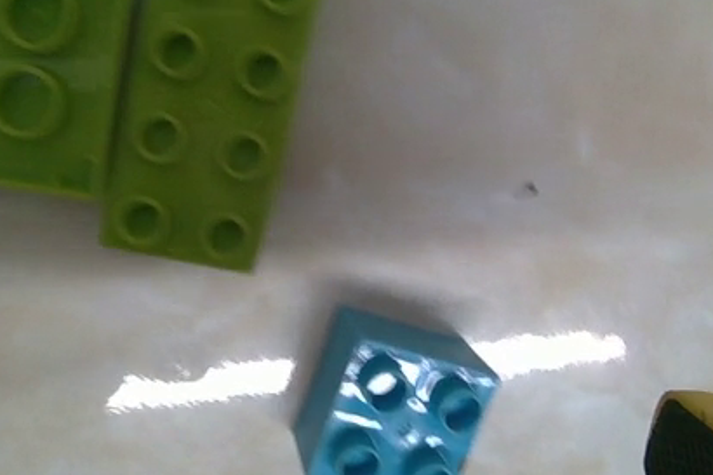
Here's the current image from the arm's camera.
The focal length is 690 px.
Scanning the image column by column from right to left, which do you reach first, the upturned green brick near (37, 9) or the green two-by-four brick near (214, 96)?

The green two-by-four brick.

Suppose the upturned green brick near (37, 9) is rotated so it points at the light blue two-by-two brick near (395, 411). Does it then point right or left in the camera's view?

Right.

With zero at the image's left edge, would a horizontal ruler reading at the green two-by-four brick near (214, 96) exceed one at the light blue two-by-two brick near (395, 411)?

No.

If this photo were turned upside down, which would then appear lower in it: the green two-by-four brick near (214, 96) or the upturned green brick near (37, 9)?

The upturned green brick.

